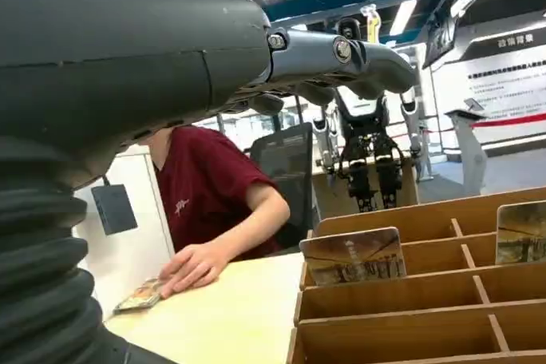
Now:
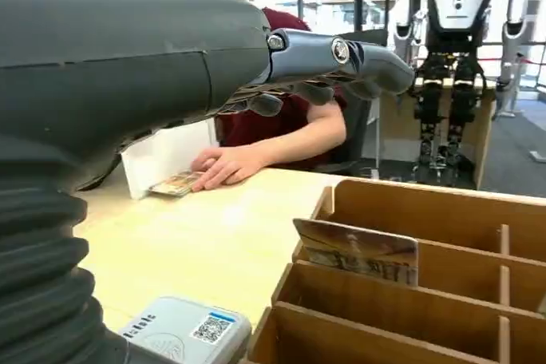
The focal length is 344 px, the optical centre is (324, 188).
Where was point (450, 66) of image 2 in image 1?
[368, 147]
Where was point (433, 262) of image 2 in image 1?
[413, 257]
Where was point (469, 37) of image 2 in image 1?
[376, 120]
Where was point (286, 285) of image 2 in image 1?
[302, 308]
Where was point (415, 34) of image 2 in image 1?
[331, 127]
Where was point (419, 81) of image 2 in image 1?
[345, 163]
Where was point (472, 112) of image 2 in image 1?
[398, 180]
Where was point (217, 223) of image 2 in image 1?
[195, 322]
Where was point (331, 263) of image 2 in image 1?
[335, 280]
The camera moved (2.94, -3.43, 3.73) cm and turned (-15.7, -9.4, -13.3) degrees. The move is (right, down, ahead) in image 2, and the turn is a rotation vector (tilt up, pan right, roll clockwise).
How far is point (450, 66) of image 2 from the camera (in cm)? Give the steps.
In image 1: (368, 147)
Lens distortion: small
Corrected for the turn = (368, 147) rotated by (15.7, 9.4, 13.3) degrees = (453, 63)
Disparity in x = 453 - 450 = 3 px, too small to triangulate
Depth by eye ≈ 172.9 cm
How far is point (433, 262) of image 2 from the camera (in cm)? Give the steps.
In image 1: (413, 257)
Lens distortion: small
Corrected for the turn = (413, 257) rotated by (15.7, 9.4, 13.3) degrees = (465, 189)
Disparity in y = 189 - 262 = -73 px
Pixels from centre = 189 - 188 = 1 px
Depth = (focal length * move down - pixels from centre * move ahead) / disparity = (344 * (-3.43) - 1 * 3.73) / (-73) = (-1179.92 - 3.73) / (-73) = -1183.65 / (-73) = 16.2 cm
